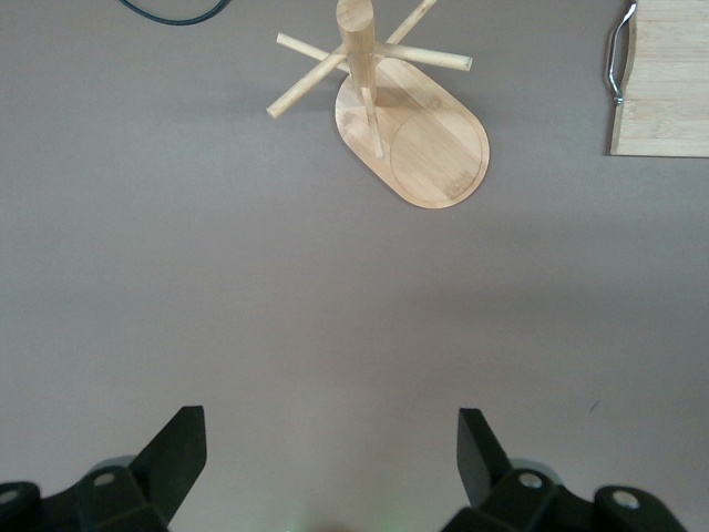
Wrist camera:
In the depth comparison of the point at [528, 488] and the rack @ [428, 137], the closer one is the point at [528, 488].
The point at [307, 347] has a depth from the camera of 0.629 m.
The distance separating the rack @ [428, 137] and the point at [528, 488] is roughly 0.508 m.
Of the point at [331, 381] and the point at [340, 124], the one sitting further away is the point at [331, 381].
